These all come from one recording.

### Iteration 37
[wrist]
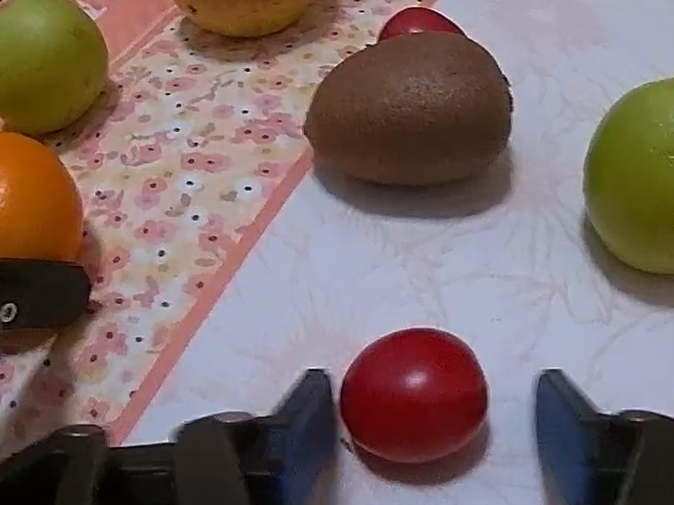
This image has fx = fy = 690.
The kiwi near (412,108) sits 19.2 cm from the camera.

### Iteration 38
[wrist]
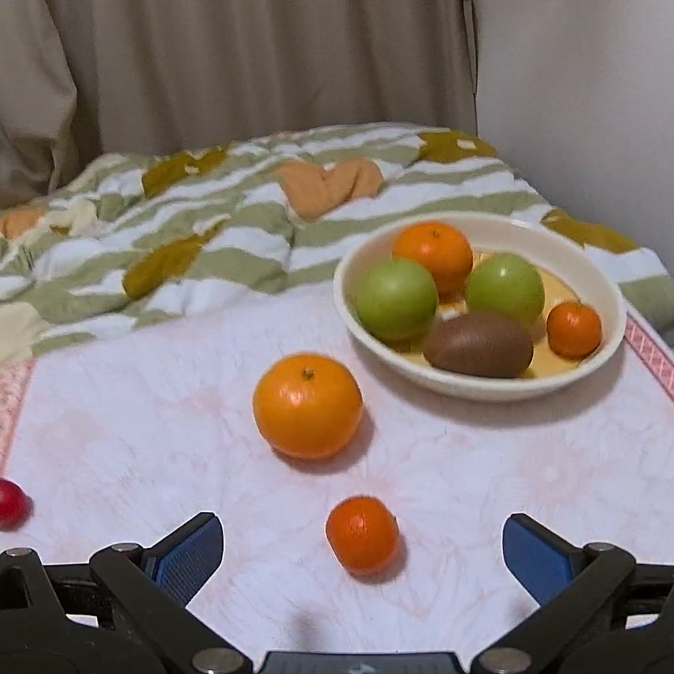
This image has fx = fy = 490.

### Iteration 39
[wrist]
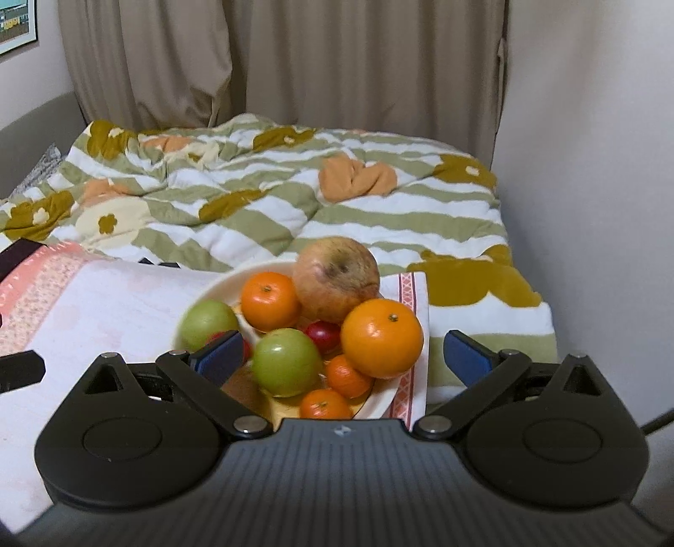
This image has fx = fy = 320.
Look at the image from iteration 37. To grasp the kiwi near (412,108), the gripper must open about 6.0 cm.
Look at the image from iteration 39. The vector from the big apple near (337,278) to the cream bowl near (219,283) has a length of 13.0 cm.
